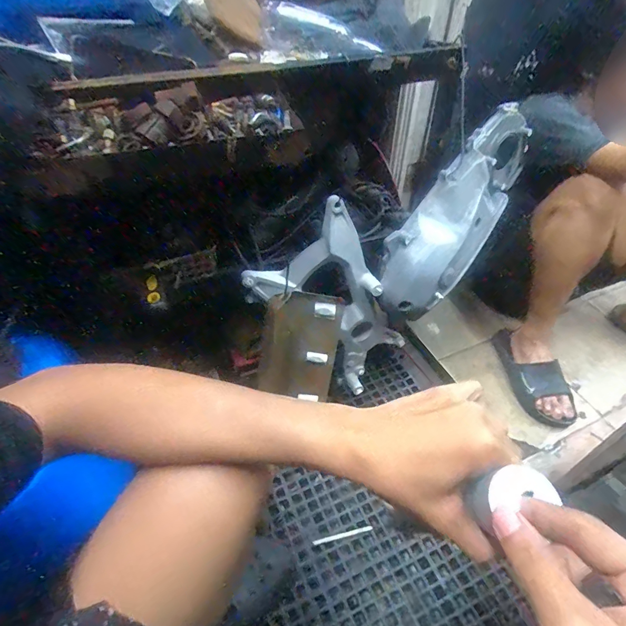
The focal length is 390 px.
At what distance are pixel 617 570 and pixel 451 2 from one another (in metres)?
0.889

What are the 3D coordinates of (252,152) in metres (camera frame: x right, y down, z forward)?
(-0.081, -0.214, 0.515)

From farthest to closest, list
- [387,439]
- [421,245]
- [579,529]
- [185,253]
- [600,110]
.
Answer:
[600,110]
[421,245]
[185,253]
[387,439]
[579,529]

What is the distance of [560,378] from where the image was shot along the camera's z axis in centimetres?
93.6

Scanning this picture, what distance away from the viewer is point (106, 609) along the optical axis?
266 mm

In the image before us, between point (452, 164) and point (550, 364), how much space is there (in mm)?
576

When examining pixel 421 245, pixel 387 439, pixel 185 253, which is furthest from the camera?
pixel 421 245

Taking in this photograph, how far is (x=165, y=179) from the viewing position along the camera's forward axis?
1.525 feet

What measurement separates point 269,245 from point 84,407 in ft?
1.532

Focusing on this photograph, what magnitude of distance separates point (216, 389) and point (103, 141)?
28.8 cm

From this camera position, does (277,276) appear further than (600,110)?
No

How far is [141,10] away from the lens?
0.496 m

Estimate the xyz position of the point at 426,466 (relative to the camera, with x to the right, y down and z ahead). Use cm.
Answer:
(7.5, 10.1, 25.7)

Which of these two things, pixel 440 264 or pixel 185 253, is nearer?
pixel 185 253

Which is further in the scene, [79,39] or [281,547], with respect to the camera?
[281,547]

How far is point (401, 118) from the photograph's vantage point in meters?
0.885

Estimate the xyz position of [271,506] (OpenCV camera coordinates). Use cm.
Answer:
(-8.5, 39.2, 78.8)

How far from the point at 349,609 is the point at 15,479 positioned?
63.4cm

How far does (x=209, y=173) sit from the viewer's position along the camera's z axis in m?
0.495

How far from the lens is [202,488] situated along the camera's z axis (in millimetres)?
294

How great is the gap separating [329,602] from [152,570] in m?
0.524

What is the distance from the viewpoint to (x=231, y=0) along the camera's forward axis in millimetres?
579

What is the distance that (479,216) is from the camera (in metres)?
0.720
